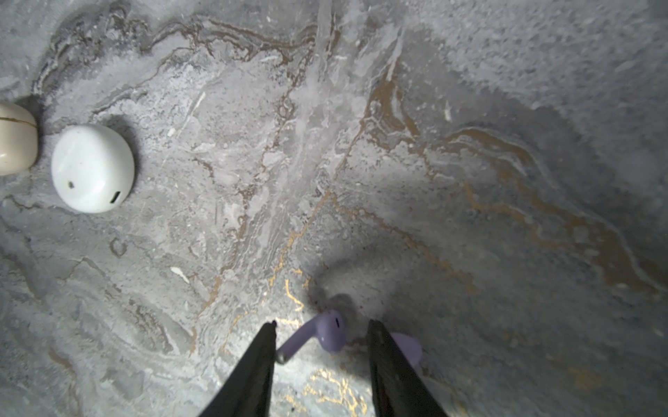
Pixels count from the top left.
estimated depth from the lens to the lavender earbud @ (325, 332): 9.9 centimetres
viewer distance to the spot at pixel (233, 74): 12.9 centimetres
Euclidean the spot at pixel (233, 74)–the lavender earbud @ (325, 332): 13.2 centimetres
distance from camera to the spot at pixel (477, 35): 9.7 centimetres
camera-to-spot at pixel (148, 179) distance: 14.3 centimetres
